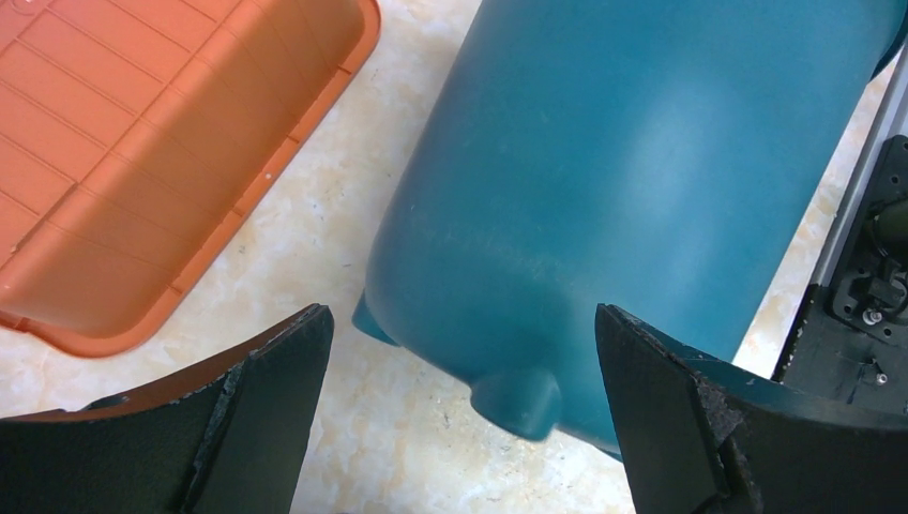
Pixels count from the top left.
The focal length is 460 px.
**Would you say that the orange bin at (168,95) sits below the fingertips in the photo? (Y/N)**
N

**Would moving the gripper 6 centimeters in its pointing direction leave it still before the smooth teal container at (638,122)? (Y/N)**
Y

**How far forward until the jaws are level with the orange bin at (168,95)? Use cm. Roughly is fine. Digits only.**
17

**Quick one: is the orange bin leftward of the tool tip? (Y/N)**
Y

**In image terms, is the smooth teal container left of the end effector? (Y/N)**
N

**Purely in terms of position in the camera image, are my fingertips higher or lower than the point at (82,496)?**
higher

